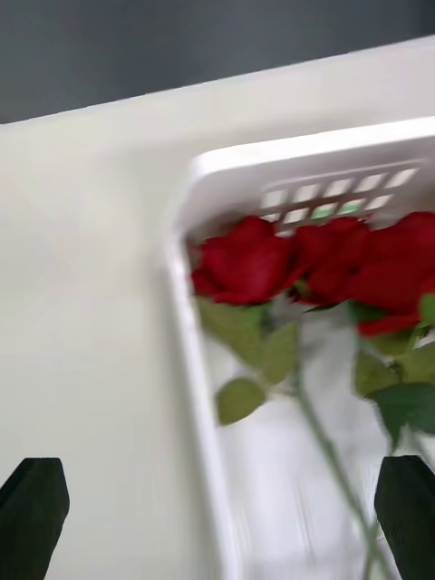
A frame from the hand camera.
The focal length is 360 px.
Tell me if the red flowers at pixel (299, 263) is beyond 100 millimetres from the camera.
yep
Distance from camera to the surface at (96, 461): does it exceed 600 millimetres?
nope
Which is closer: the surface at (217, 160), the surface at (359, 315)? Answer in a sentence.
When the surface at (217, 160) and the surface at (359, 315) are compared by distance to the camera, the closer is the surface at (217, 160).
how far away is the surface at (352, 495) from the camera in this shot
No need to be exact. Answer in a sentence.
Seen from the camera, the surface at (352, 495) lies at a depth of 290 millimetres.
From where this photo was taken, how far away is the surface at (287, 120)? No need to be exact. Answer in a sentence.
The camera sees the surface at (287, 120) at a depth of 350 millimetres.
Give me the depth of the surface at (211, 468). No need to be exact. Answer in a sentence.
The range from the camera to the surface at (211, 468) is 266 millimetres.
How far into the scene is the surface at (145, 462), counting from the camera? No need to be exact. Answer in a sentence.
The surface at (145, 462) lies at roughly 302 millimetres from the camera.
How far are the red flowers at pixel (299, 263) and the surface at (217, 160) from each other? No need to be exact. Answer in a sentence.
As the crow flies, the red flowers at pixel (299, 263) to the surface at (217, 160) is 95 millimetres.
